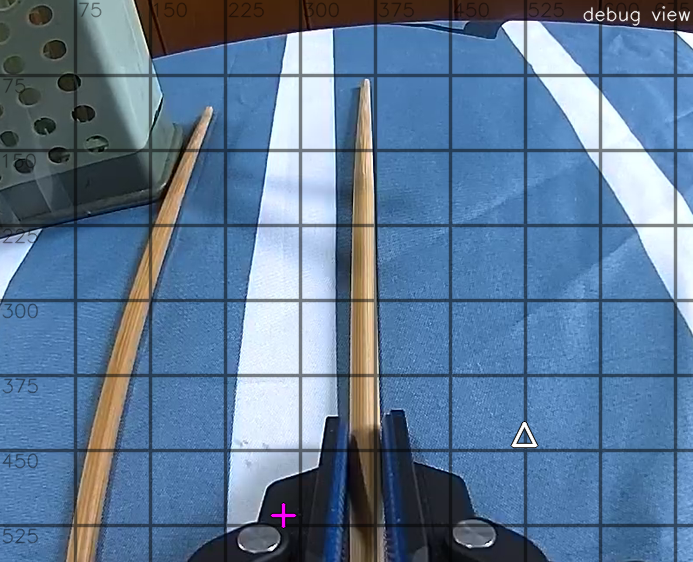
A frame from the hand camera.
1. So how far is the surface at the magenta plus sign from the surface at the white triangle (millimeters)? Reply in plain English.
That's roughly 65 millimetres.
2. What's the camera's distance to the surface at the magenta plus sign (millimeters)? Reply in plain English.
Somewhere near 88 millimetres.
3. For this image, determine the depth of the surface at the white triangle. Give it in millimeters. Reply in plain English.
Somewhere near 124 millimetres.
